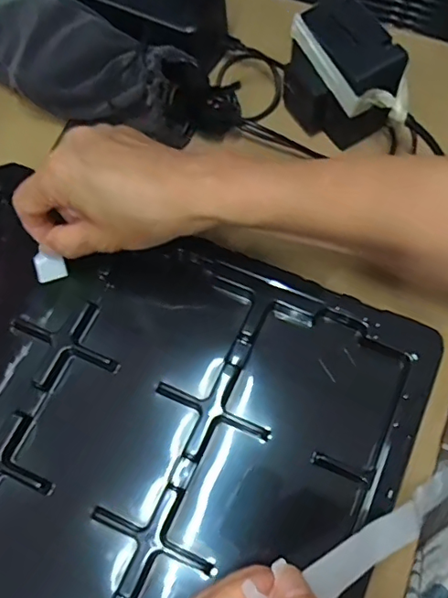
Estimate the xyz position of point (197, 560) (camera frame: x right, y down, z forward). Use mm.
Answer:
(-15, 147, 287)

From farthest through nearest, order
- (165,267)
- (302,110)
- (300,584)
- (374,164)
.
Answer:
(302,110) > (165,267) > (374,164) > (300,584)

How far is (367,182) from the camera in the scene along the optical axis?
0.30 meters

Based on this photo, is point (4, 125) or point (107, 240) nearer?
point (107, 240)

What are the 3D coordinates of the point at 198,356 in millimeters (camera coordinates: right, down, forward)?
(-21, 47, 428)

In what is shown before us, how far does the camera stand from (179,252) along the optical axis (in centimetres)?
36.1

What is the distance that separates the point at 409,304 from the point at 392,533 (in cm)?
15.9

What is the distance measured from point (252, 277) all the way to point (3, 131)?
0.837 feet

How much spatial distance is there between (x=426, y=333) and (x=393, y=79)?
176mm

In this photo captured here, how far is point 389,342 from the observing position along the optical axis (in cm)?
33.2

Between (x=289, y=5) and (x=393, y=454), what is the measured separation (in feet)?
1.31

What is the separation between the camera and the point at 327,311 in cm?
34.3

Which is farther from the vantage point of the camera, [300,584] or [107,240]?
[107,240]

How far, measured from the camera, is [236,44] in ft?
1.48

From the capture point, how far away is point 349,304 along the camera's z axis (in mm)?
343

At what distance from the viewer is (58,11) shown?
40.6cm

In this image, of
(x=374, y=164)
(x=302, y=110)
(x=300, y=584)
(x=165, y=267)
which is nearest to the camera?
(x=300, y=584)

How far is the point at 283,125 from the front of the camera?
436 mm

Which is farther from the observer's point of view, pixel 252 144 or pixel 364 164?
pixel 252 144

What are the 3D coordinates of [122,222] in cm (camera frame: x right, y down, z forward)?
(-5.9, -4.4, 31.1)

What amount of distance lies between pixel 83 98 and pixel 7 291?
0.17 metres

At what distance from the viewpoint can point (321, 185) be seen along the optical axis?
0.990 ft

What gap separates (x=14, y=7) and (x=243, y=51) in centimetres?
18.3
